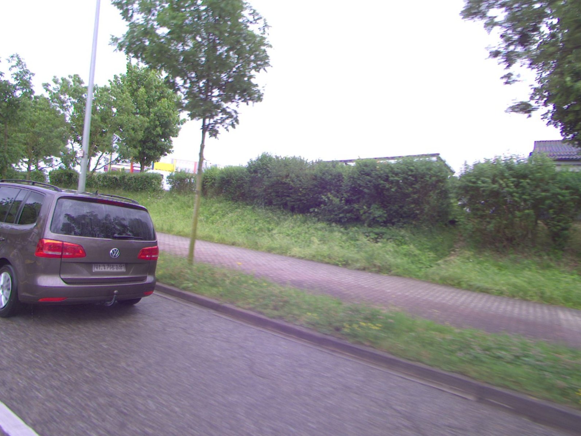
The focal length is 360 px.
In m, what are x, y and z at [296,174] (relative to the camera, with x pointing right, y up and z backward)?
(0.29, 1.98, -17.13)

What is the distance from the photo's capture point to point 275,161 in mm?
17444

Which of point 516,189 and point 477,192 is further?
point 477,192

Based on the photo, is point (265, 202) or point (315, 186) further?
point (265, 202)

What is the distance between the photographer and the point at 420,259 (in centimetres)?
1230

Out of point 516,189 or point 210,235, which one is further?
point 210,235

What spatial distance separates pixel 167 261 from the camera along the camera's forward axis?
492 centimetres

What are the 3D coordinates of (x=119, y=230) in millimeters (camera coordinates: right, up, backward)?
(-2503, -177, -5407)

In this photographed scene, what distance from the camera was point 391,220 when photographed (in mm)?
15074

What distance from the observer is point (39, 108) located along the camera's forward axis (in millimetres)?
30100

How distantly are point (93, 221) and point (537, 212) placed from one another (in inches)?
506

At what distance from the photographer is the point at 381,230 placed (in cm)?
1378

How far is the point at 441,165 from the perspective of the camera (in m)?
13.6

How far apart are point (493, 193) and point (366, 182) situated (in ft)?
15.6

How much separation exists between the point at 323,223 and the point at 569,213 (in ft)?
30.6

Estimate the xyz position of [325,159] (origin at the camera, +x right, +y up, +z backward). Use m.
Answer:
(1.86, 3.00, -19.18)

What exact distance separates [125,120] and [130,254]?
2339 centimetres

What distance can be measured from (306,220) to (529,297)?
10.4 m

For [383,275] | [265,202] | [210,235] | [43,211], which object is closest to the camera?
[43,211]

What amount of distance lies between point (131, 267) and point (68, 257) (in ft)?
2.14

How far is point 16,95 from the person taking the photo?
40.9 feet

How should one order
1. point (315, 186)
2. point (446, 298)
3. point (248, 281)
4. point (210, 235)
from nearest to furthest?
point (248, 281)
point (446, 298)
point (210, 235)
point (315, 186)

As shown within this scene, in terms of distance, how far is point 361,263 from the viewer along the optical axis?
38.1 ft
